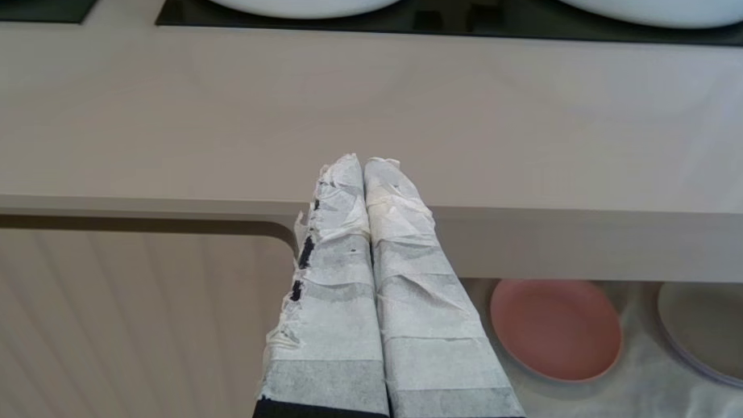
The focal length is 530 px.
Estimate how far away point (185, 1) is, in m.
0.62
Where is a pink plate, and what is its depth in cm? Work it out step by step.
Location: (552, 315)
Edge pixels: (494, 330), (620, 330)
Size in pixels = 620 − 494 = 126 px
Real size ≈ 19.1 cm
Depth = focal length × real size ÷ size in pixels = 530 × 19.1 ÷ 126 = 80.3 cm
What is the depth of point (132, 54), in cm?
53.4
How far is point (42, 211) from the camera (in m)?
0.40
